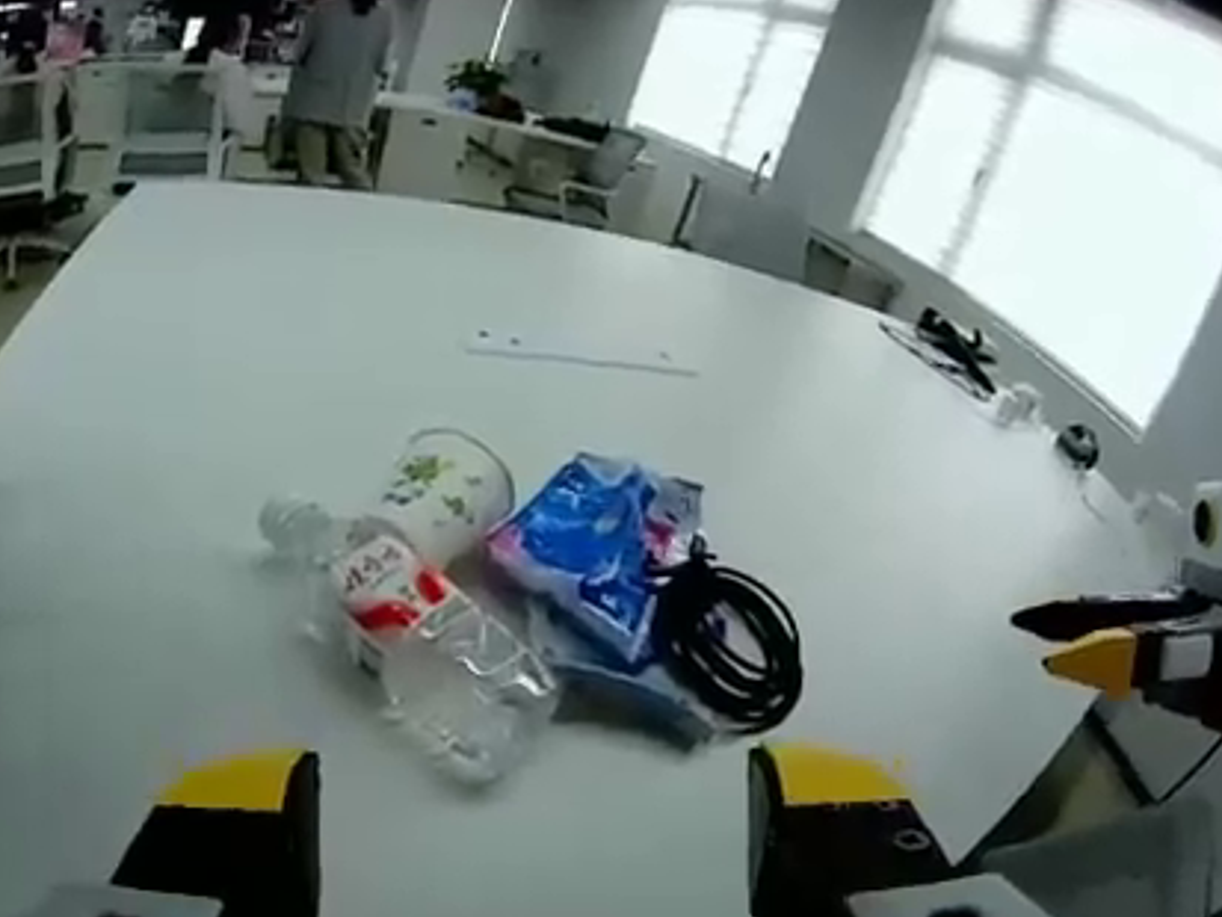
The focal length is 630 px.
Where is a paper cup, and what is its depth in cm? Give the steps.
Location: (451, 489)
Edges: (398, 461), (488, 527)
Apparent size = √((488 − 398)² + (527 − 461)²) = 112 px
Physical size ≈ 6.2 cm
Distance from the camera = focal length × physical size / apparent size = 630 × 6.2 / 112 = 34.9 cm
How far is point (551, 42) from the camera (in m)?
5.136
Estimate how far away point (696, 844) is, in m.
0.261
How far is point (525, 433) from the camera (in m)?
0.504
